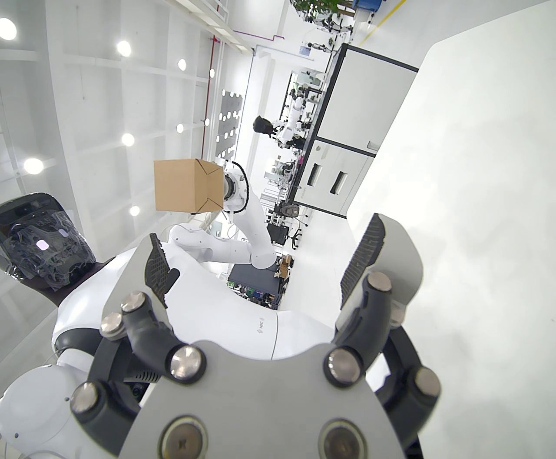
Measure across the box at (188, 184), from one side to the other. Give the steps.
Real size ≈ 7.7 cm
Edge pixels: (188, 159), (188, 212)
Size in the image = 212 − 159 = 53 px
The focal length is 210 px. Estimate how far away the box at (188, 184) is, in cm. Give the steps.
Distance = focal length × real size ÷ size in the image = 210 × 7.7 ÷ 53 = 30.5 cm
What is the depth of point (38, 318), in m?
2.94
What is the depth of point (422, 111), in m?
0.51
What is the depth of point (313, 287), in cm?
322.7
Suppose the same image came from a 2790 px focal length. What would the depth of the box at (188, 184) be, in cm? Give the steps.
Distance = focal length × real size ÷ size in the image = 2790 × 7.7 ÷ 53 = 405.3 cm
